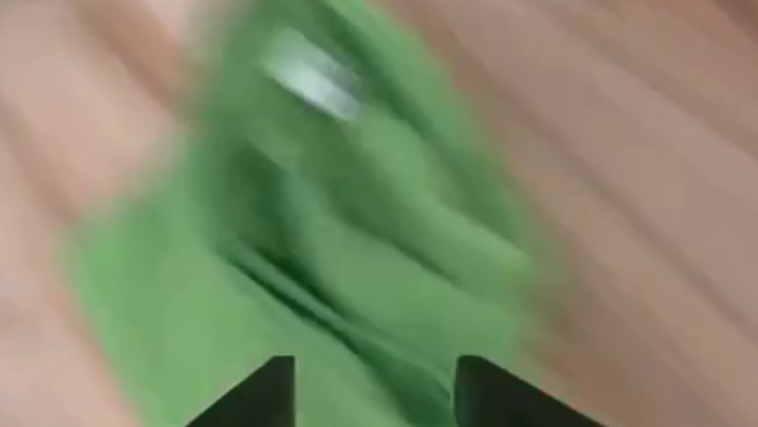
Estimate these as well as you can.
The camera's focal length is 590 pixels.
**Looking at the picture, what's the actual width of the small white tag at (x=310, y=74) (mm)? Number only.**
19

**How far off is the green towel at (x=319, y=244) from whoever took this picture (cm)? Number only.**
22.6

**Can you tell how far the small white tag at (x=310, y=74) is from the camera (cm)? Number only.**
23.3

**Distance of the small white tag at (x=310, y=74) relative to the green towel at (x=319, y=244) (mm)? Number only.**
68

